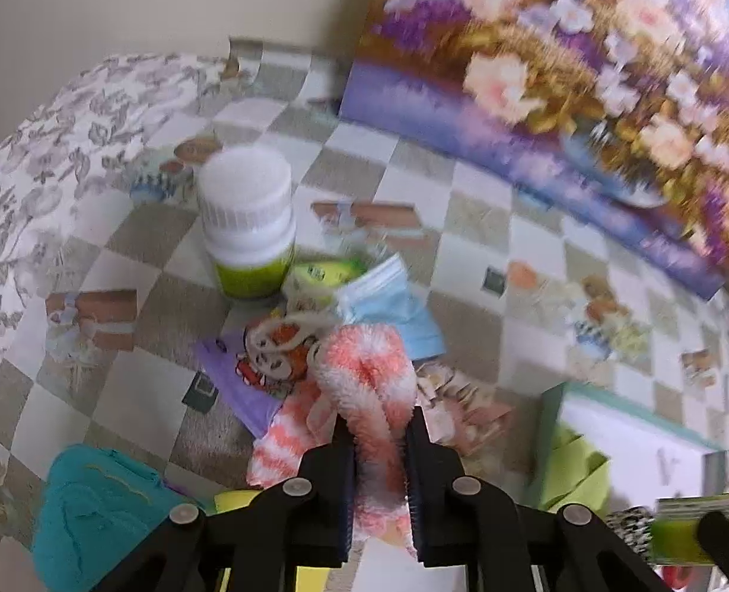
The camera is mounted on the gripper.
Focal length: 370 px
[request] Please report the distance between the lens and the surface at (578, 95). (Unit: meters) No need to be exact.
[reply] 0.29
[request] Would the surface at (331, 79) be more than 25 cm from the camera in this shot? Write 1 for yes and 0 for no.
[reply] 1
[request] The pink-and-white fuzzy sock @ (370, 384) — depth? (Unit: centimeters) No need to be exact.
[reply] 11
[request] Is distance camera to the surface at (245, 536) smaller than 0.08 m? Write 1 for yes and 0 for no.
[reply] 1
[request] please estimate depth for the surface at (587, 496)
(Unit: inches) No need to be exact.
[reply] 8
